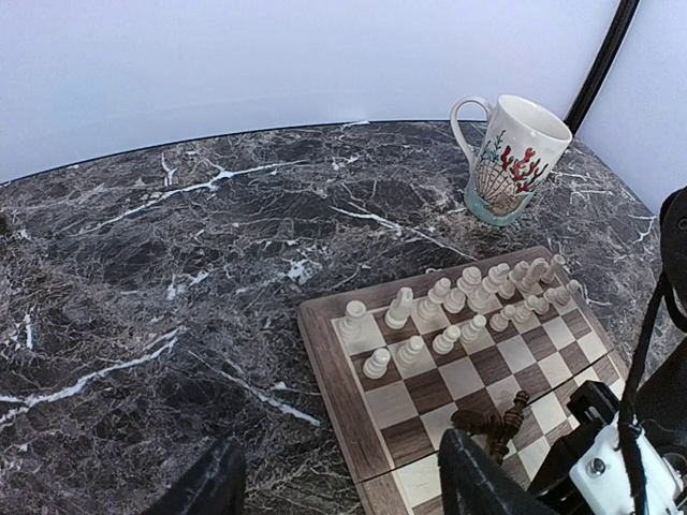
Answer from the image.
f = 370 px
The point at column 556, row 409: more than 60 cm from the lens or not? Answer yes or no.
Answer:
no
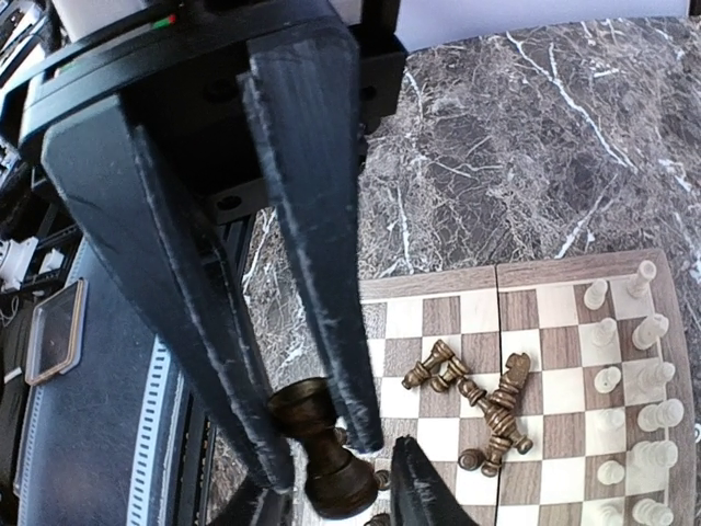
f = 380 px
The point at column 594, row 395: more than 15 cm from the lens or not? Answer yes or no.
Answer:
yes
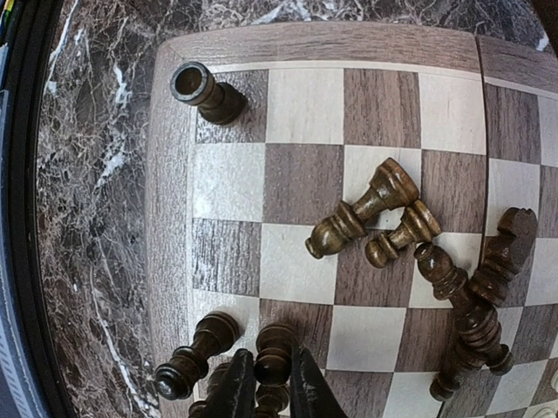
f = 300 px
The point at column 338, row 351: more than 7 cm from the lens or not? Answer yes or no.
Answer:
yes
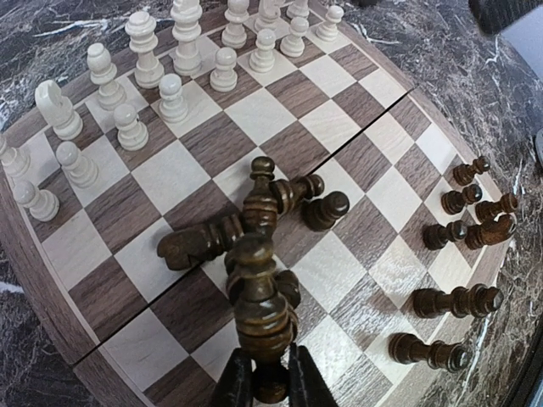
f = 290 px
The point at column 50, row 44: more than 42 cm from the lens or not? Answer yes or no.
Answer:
no
